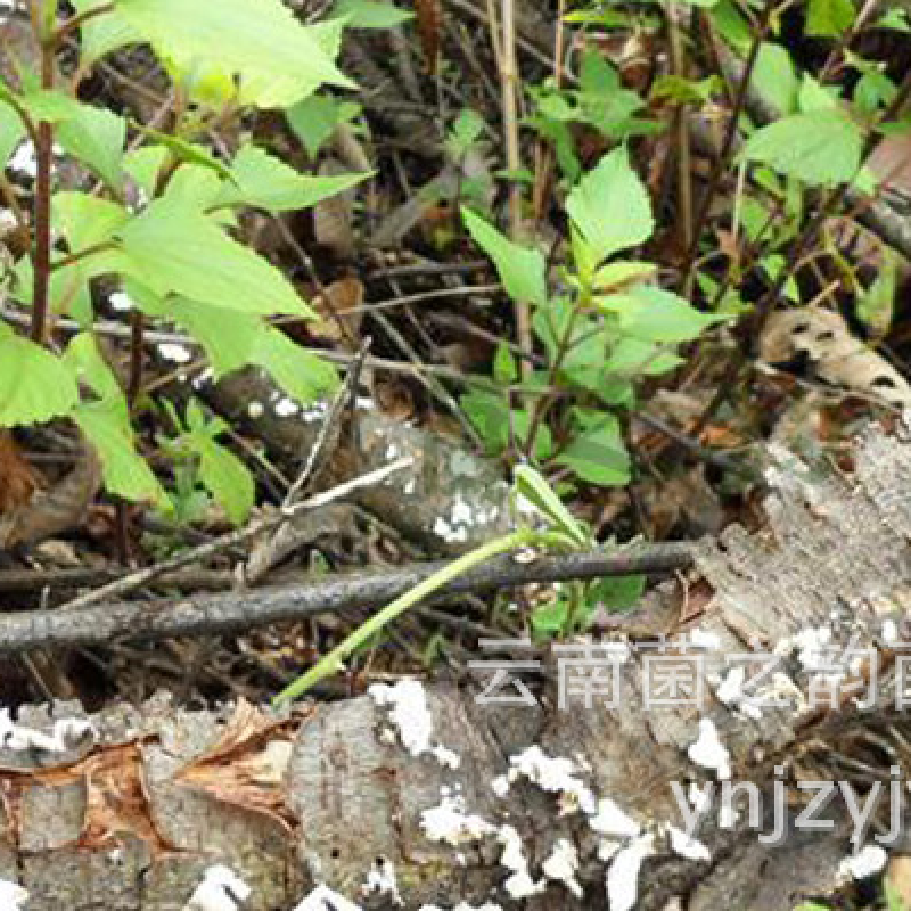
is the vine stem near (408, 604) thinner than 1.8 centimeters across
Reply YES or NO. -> YES.
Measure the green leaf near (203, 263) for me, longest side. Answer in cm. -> 8.4
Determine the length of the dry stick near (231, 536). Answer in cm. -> 17.6
